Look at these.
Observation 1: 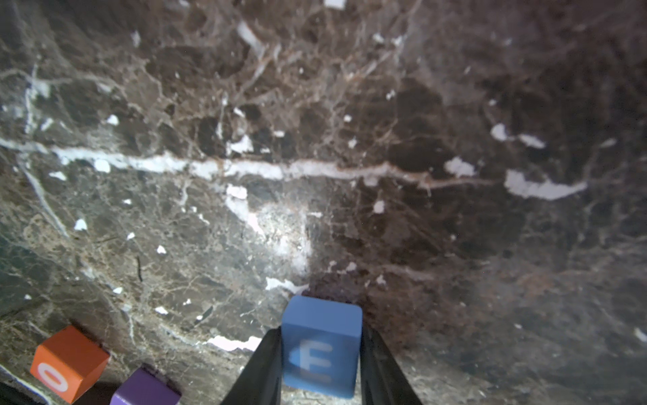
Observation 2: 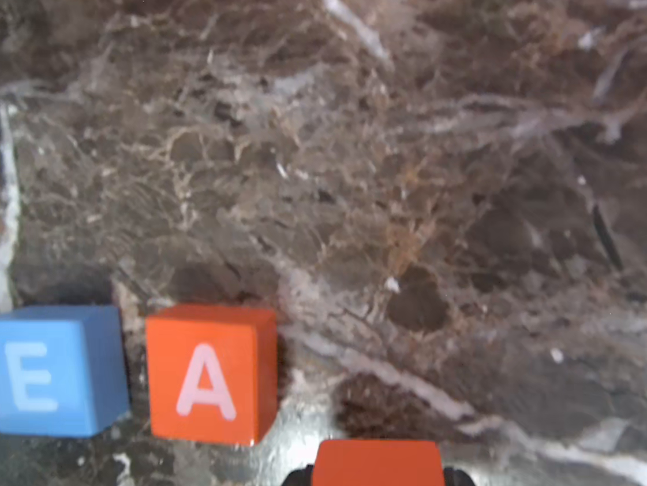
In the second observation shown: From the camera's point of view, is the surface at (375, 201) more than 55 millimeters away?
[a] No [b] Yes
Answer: [b]
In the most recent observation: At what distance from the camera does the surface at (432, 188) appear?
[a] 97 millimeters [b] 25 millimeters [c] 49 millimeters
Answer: [a]
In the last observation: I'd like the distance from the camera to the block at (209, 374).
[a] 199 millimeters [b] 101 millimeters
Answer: [b]
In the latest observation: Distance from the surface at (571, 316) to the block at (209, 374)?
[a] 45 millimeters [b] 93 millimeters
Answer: [b]
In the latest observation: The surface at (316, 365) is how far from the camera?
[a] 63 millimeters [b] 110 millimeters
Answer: [b]
